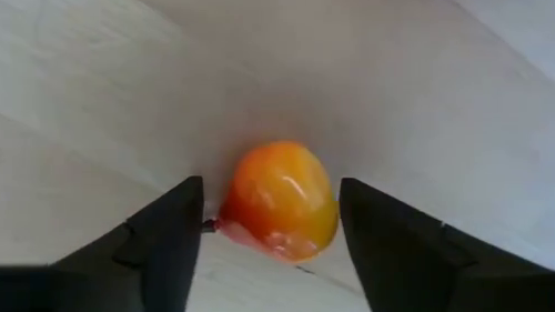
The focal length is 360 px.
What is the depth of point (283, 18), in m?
0.101
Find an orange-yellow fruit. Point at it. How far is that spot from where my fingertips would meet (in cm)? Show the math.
Where the fingertips would meet: pixel (275, 194), depth ≈ 10.9 cm
Orange-yellow fruit: pixel (281, 199), depth ≈ 9.0 cm
Forward = object depth - fingertip depth = 9.0 - 10.9 = -1.9 cm
Right of the fingertips ≈ -0.1 cm
Down from the fingertips ≈ -0.2 cm
Straight-line distance = sqrt(forward^2 + right^2 + down^2) = sqrt((-1.9)^2 + (-0.1)^2 + (-0.2)^2) = 1.9 cm
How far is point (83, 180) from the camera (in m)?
0.107
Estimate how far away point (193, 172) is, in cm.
11.0
